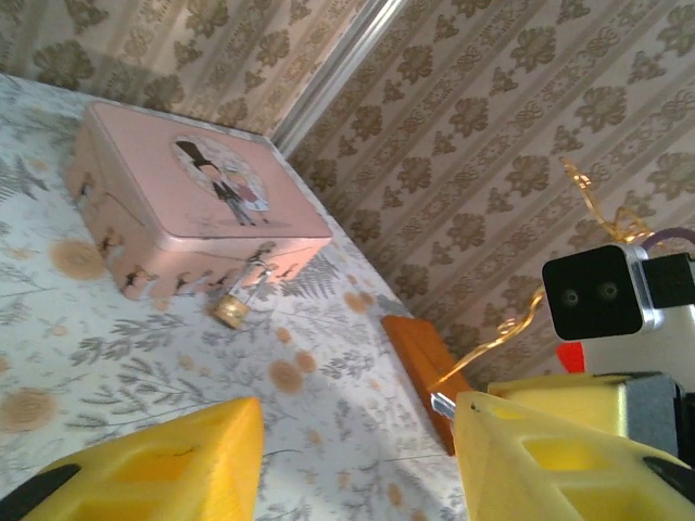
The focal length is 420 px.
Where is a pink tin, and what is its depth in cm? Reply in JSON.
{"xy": [185, 206], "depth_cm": 37.7}
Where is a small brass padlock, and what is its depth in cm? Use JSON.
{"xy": [231, 309], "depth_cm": 42.5}
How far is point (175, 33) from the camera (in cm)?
56.9
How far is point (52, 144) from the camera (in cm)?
44.0
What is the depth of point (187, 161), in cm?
42.9
